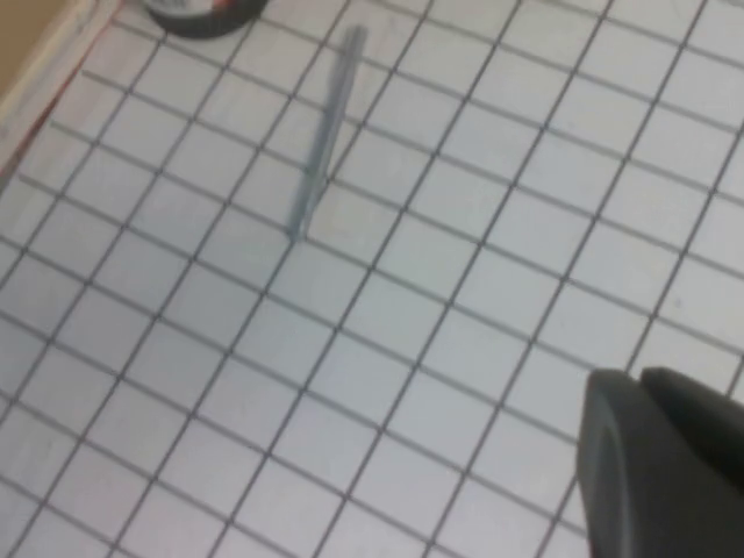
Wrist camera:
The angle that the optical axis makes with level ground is 73 deg.
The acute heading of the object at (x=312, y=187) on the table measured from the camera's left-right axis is 75 deg.
